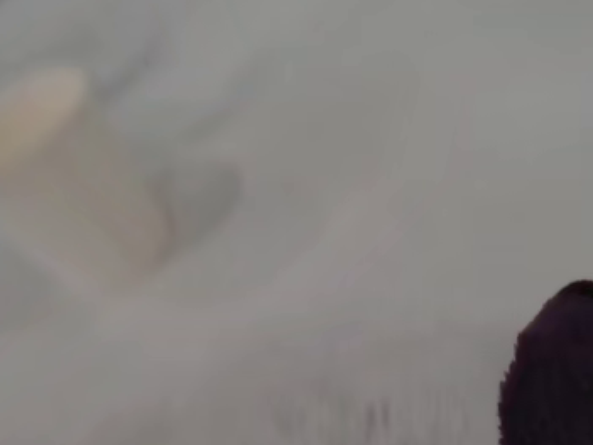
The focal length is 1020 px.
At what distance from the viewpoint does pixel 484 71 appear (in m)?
0.425

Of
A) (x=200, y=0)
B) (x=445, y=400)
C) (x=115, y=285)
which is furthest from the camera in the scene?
(x=200, y=0)

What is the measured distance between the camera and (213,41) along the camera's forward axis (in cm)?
57.4

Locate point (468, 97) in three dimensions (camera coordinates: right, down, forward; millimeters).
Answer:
(71, -51, 415)

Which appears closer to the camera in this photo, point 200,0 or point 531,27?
point 531,27

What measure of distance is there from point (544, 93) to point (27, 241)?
0.676 feet

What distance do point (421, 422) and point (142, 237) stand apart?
0.538 feet

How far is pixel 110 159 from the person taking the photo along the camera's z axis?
15.73 inches

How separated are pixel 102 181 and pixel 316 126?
10.5 cm

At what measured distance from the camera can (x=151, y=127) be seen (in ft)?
1.738

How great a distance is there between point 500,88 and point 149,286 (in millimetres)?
164

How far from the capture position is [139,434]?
1.178 ft

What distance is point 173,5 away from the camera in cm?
64.3

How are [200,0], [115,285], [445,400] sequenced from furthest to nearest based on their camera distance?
[200,0]
[115,285]
[445,400]

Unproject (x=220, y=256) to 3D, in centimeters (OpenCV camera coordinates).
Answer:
(-3.0, 1.3, 41.5)

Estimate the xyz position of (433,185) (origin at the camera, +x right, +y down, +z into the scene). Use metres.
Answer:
(0.052, -0.014, 0.383)

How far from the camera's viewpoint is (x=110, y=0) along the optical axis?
702 mm

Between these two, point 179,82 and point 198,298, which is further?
point 179,82

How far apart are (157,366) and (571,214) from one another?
0.521 ft

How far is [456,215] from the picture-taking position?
364mm

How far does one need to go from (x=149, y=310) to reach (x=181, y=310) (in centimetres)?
1.7

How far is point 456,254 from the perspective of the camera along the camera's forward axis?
1.146 feet

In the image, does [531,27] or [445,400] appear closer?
[445,400]
